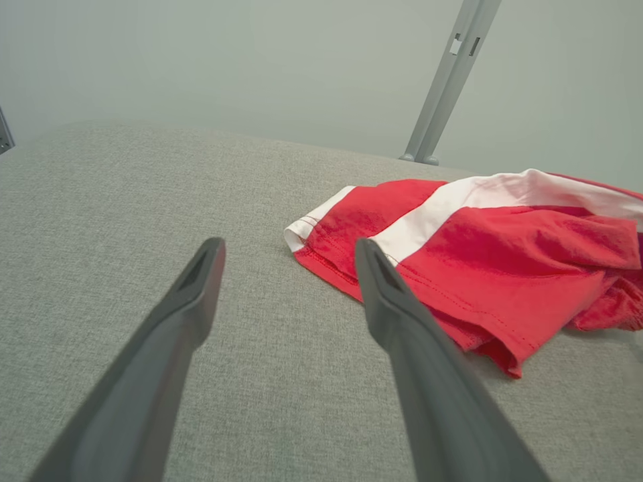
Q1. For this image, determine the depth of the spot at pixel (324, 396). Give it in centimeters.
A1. Approximately 18.1 centimeters.

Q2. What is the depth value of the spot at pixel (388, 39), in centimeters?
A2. Approximately 61.8 centimeters.

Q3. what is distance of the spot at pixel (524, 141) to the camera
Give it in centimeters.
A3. Approximately 78.0 centimeters.

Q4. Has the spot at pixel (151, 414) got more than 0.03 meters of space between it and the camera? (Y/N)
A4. Y.

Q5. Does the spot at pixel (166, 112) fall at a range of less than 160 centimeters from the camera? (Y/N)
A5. Y.

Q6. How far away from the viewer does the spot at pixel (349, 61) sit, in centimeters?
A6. Approximately 63.6 centimeters.

